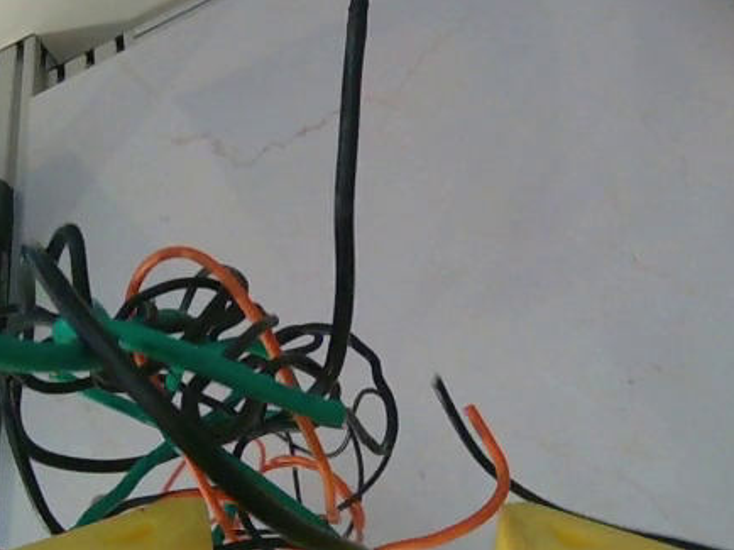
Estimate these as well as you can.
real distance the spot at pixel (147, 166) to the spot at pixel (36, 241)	8.4 cm.
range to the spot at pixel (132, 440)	30.1 cm.
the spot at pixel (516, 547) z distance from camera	8.2 cm.
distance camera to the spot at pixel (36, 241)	41.0 cm.
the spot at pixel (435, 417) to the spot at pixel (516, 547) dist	18.3 cm.
